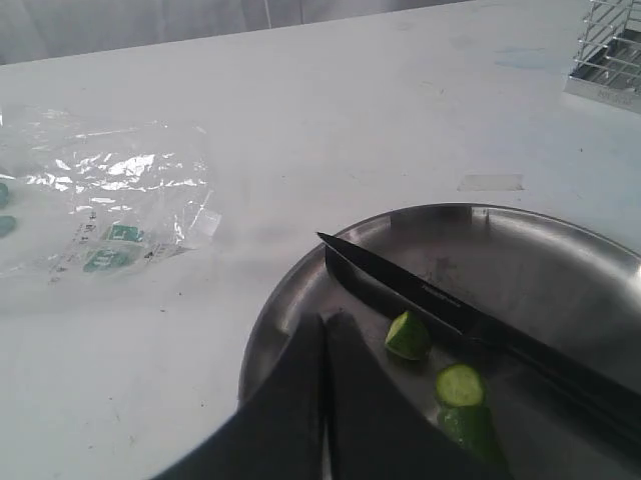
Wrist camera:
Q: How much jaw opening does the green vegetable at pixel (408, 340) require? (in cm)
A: Roughly 2.3 centimeters.
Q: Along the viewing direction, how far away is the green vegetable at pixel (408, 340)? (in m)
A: Roughly 0.263 meters.
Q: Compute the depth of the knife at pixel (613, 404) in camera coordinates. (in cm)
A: Roughly 23.8 centimeters.
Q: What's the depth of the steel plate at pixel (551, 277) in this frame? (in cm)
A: Roughly 30.5 centimeters.
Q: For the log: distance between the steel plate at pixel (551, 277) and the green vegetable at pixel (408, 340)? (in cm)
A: Roughly 10.8 centimeters.
